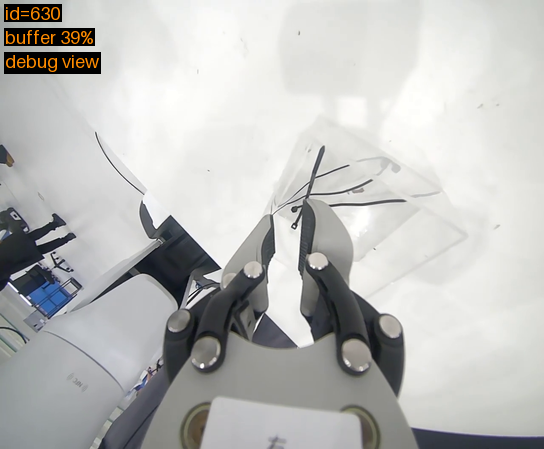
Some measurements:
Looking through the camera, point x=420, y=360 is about 230 mm away.
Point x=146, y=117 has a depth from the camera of 173 mm.
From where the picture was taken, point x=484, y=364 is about 196 mm away.
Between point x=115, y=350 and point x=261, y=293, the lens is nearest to point x=261, y=293.
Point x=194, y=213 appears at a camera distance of 224 mm.
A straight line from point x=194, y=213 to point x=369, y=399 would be 217 mm long.
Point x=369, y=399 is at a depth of 51 mm.
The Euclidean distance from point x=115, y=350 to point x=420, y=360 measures 518 mm.
